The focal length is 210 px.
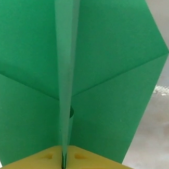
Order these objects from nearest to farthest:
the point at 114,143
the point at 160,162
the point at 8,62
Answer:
the point at 8,62, the point at 114,143, the point at 160,162

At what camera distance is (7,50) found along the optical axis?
0.290 feet

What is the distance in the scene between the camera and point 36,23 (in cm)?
9.0

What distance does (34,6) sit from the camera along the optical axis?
8.9 cm

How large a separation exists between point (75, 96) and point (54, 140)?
25mm

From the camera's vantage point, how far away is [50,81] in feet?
0.300

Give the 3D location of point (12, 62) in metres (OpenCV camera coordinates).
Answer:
(-0.032, -0.010, 0.089)

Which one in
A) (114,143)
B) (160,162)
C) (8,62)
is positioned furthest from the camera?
(160,162)

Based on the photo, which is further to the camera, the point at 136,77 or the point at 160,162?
the point at 160,162

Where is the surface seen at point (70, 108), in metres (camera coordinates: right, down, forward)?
(-0.006, 0.011, 0.094)

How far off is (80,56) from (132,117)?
0.042 meters

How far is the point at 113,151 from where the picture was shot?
111mm

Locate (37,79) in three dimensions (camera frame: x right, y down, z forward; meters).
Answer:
(-0.021, -0.002, 0.091)

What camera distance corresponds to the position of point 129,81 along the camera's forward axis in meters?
0.101

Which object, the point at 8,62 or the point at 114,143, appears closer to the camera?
the point at 8,62

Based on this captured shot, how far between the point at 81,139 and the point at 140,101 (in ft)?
0.117

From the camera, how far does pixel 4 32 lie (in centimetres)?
8.8

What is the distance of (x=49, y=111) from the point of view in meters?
0.094

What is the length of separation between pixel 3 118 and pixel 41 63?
0.033m

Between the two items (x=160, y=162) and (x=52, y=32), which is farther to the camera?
(x=160, y=162)

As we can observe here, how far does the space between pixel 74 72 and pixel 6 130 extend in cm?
4.4

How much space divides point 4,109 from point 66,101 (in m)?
0.031

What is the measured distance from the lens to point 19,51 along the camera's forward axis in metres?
0.089
